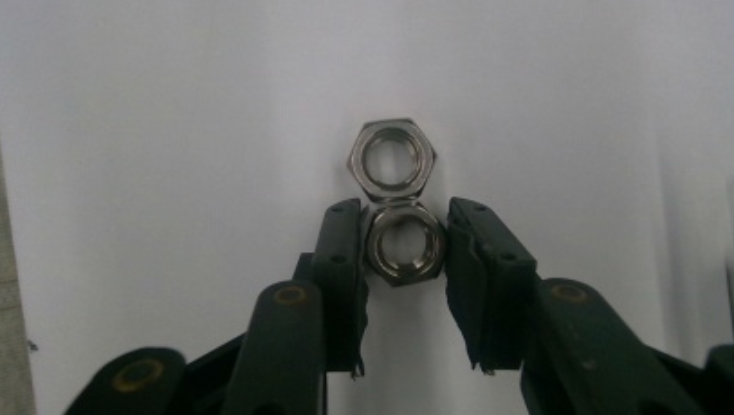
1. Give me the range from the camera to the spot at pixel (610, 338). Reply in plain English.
Somewhere near 0.053 m.
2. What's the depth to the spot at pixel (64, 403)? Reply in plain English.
The depth is 0.115 m.
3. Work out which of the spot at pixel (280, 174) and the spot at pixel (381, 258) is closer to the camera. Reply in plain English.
The nearer one is the spot at pixel (381, 258).
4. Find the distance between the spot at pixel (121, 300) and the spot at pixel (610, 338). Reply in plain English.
0.121 m
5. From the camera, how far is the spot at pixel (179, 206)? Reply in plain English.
I'd say 0.112 m.
